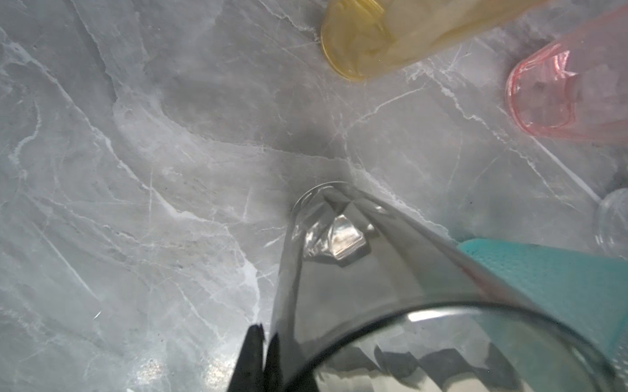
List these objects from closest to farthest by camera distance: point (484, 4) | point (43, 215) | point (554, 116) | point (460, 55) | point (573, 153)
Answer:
point (484, 4)
point (43, 215)
point (554, 116)
point (460, 55)
point (573, 153)

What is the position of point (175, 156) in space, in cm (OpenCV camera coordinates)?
(-10.0, -2.7, 20.0)

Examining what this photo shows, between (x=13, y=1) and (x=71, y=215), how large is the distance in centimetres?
14.2

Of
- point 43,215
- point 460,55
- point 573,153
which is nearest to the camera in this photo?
point 43,215

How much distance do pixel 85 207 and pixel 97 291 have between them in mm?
56

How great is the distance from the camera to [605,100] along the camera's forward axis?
7.37 inches

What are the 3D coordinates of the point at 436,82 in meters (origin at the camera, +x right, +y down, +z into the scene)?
(0.093, -0.083, 0.239)

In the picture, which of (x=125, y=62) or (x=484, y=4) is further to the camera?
(x=125, y=62)

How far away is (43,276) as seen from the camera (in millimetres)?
187

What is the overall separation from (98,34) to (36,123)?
0.235ft

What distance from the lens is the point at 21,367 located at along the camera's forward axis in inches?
7.45

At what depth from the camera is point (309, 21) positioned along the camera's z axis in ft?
0.699

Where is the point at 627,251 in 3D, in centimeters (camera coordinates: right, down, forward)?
(25.7, 4.1, 29.0)

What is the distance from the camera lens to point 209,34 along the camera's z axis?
0.198m

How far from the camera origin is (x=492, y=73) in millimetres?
249

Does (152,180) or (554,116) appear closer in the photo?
(152,180)

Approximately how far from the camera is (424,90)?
238mm

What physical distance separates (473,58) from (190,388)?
317 millimetres

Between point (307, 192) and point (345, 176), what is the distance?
0.031m

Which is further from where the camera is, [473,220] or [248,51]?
[473,220]

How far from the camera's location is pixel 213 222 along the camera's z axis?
0.210m

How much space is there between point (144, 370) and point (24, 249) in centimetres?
11.5

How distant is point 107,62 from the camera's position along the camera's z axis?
0.603ft
